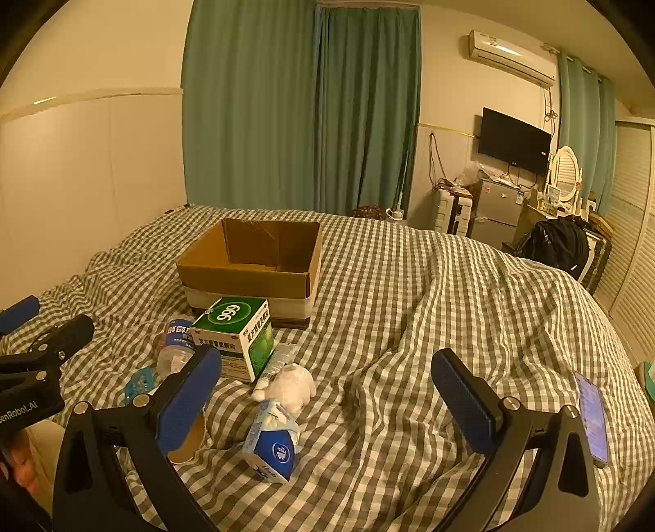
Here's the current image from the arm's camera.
Query: At which pixel can you see the green medicine box, and how far away, in mm? It may not be in the frame, in which case answer none.
Result: column 233, row 336, 266 millimeters
Query: If I'm looking through this camera, how far away is the spot at pixel column 152, row 93 (mm)?
Result: I'd estimate 528 millimeters.
